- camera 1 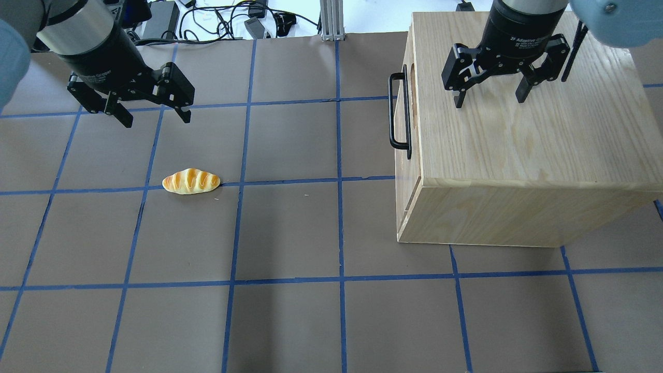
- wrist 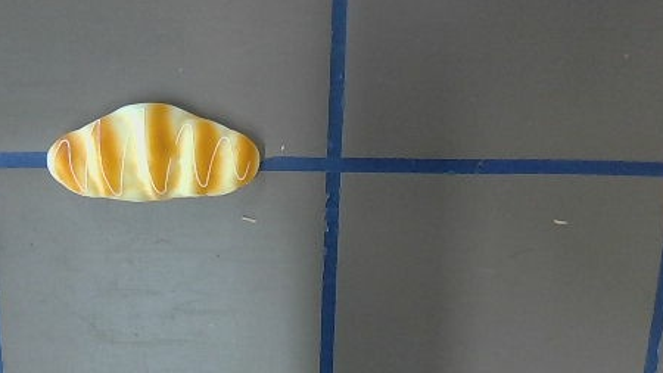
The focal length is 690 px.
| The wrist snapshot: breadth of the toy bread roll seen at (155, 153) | 60mm |
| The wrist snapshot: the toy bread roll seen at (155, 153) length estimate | 135mm |
